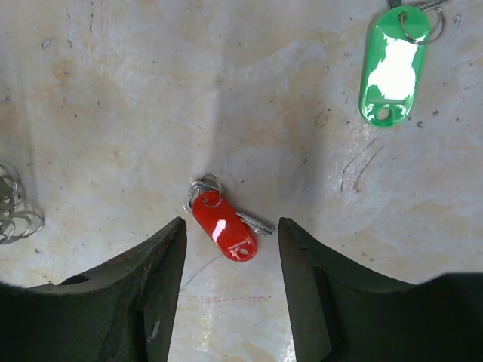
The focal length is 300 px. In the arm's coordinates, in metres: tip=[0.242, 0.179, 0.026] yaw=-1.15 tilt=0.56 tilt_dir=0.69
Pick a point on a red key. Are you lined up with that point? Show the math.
Red key: pixel (232, 235)
Going straight down, the gripper lands at: (238, 212)
Error right in the image: about -0.003 m
Error up in the image: about -0.013 m
Image right, in the arm's axes = (cos(yaw), sin(yaw)) = (cos(-1.15), sin(-1.15)) = (0.408, -0.913)
Image up, in the arm's axes = (-sin(yaw), cos(yaw)) = (0.913, 0.408)
Move = error right * image right + error up * image up = -0.003 * (0.408, -0.913) + (-0.013) * (0.913, 0.408) = (-0.013, -0.003) m
New position = tip + move = (0.242, 0.179) + (-0.013, -0.003) = (0.229, 0.176) m
Distance to move = sqrt((-0.013)^2 + (-0.003)^2) = 0.013 m
Lined up (within 0.02 m)? 0.013 < 0.02, so yes
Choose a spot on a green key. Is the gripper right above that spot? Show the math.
Green key: pixel (395, 60)
Going straight down, the gripper lands at: (238, 212)
Error right in the image: about 0.066 m
Error up in the image: about 0.077 m
Image right, in the arm's axes = (cos(yaw), sin(yaw)) = (cos(-1.15), sin(-1.15)) = (0.408, -0.913)
Image up, in the arm's axes = (-sin(yaw), cos(yaw)) = (0.913, 0.408)
Move = error right * image right + error up * image up = 0.066 * (0.408, -0.913) + 0.077 * (0.913, 0.408) = (0.097, -0.029) m
New position = tip + move = (0.242, 0.179) + (0.097, -0.029) = (0.339, 0.150) m
Distance to move = sqrt(0.097^2 + (-0.029)^2) = 0.101 m
Lined up (within 0.02 m)? 0.101 >= 0.02, so no
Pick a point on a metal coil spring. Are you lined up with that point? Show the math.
Metal coil spring: pixel (12, 191)
Going straight down, the gripper lands at: (238, 212)
Error right in the image: about -0.146 m
Error up in the image: about 0.001 m
Image right, in the arm's axes = (cos(yaw), sin(yaw)) = (cos(-1.15), sin(-1.15)) = (0.408, -0.913)
Image up, in the arm's axes = (-sin(yaw), cos(yaw)) = (0.913, 0.408)
Move = error right * image right + error up * image up = -0.146 * (0.408, -0.913) + 0.001 * (0.913, 0.408) = (-0.059, 0.134) m
New position = tip + move = (0.242, 0.179) + (-0.059, 0.134) = (0.183, 0.313) m
Distance to move = sqrt((-0.059)^2 + 0.134^2) = 0.146 m
Lined up (within 0.02 m)? 0.146 >= 0.02, so no
